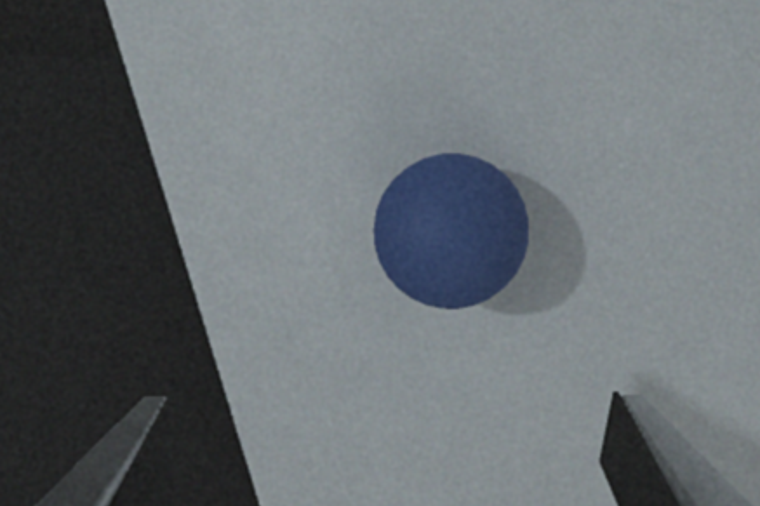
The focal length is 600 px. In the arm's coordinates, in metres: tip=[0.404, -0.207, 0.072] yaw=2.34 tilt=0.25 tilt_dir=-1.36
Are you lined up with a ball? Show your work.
Ball: pixel (451, 230)
Going straight down, the gripper lands at: (461, 256)
Error right in the image ≈ -0.004 m
Error up in the image ≈ 0.011 m
Image right, in the arm's axes = (cos(yaw), sin(yaw)) = (cos(2.34), sin(2.34)) = (-0.696, 0.718)
Image up, in the arm's axes = (-sin(yaw), cos(yaw)) = (-0.718, -0.696)
Move = error right × image right + error up × image up = -0.004 × (-0.696, 0.718) + 0.011 × (-0.718, -0.696) = (-0.005, -0.011) m
Goal = tip + move = (0.404, -0.207) + (-0.005, -0.011) = (0.399, -0.218) m
Length of the move = √((-0.005)² + (-0.011)²) = 0.012 m
Lined up (within 0.02 m)? 0.012 < 0.02, so yes
